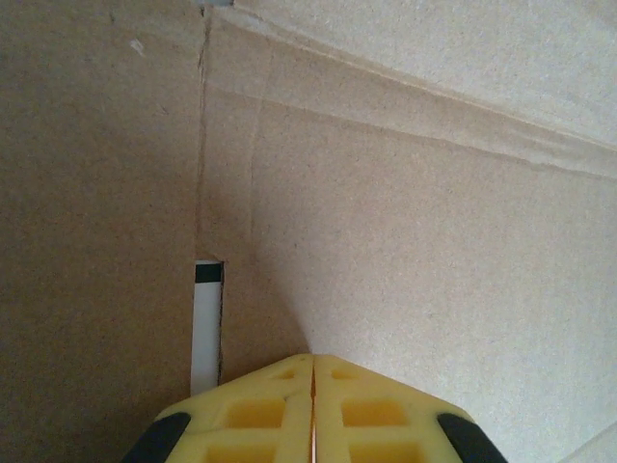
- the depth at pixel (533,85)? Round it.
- Looks like 6 in.
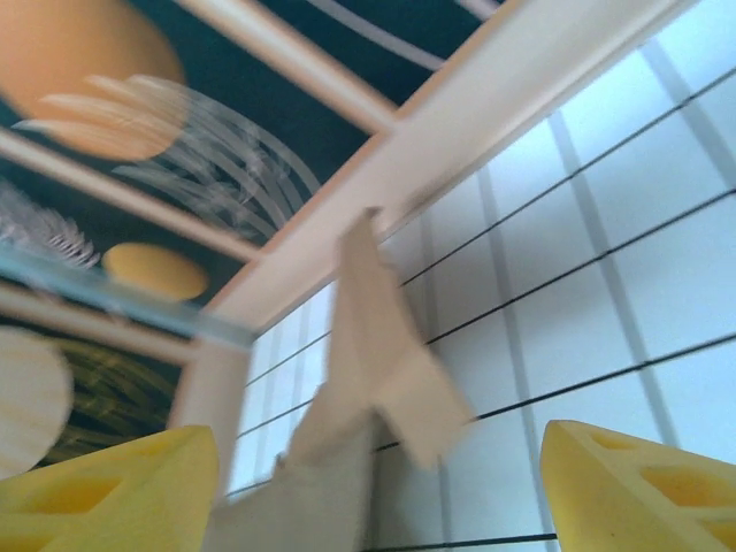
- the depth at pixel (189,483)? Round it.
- Looks like 3 in.
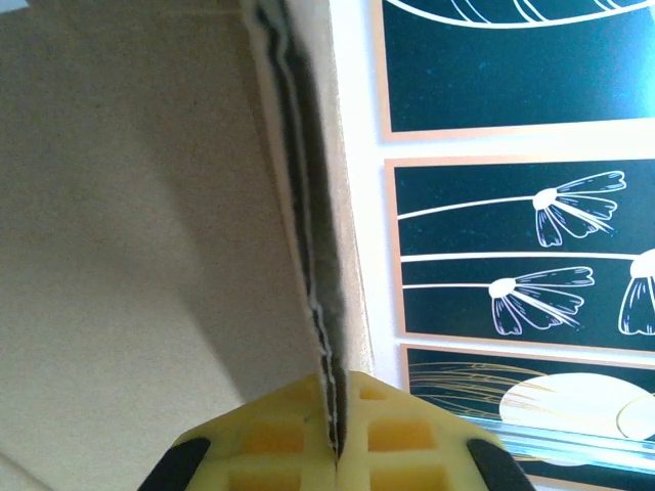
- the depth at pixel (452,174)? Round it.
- Looks like 18 in.
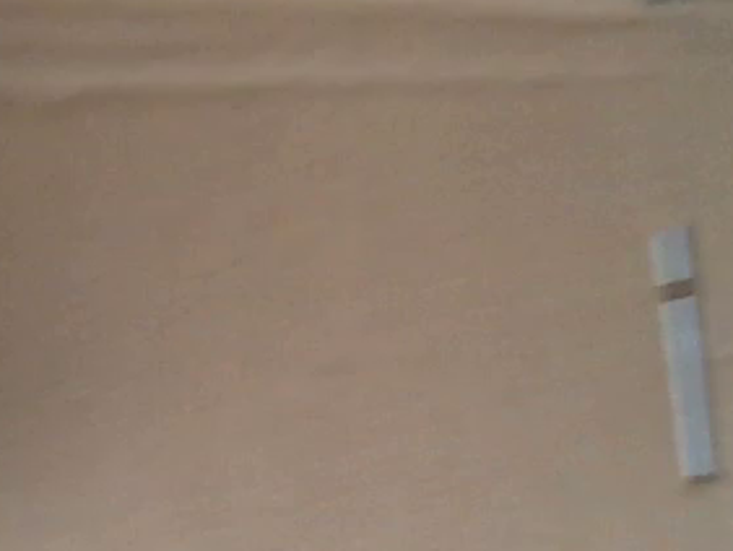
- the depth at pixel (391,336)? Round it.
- Looks like 7 in.
